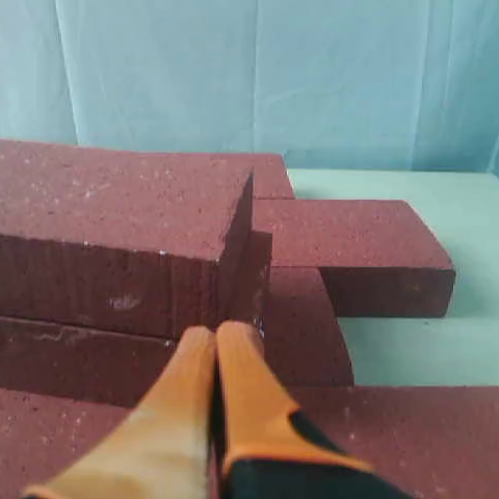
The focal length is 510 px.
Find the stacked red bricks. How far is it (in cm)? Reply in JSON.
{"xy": [15, 348], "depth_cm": 27.4}
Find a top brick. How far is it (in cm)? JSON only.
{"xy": [67, 192], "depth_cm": 27.7}
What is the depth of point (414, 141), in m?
0.67
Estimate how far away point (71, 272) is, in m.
0.24
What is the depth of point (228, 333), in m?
0.11
